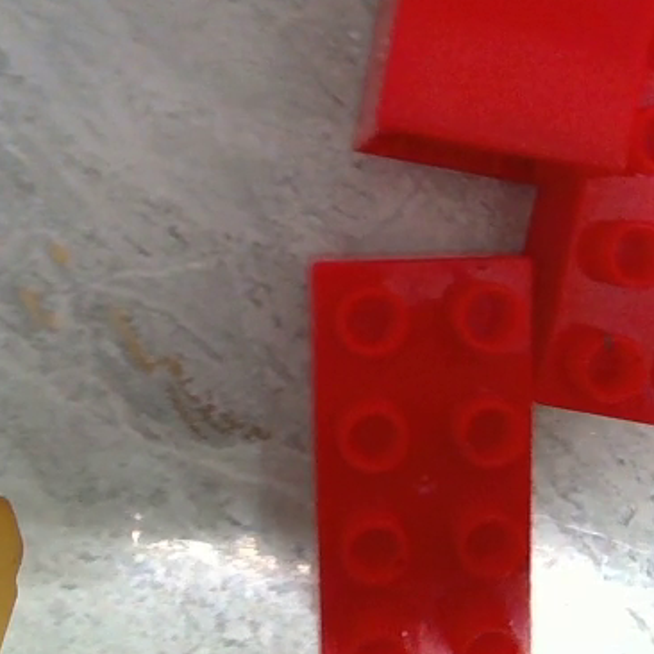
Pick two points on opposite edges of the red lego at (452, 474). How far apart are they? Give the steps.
Actual span ≈ 3.1 cm
Edges: (317, 474), (529, 474)
Apparent span = 529 − 317 = 212 px
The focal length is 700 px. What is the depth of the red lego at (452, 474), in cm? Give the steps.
Distance from the camera = focal length × actual span ÷ apparent span = 700 × 3.1 ÷ 212 = 10.2 cm
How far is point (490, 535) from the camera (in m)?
0.102
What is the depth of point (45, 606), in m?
0.117
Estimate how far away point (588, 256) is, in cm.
10.0
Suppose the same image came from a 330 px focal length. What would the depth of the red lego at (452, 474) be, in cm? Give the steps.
Distance from the camera = focal length × actual span ÷ apparent span = 330 × 3.1 ÷ 212 = 4.8 cm
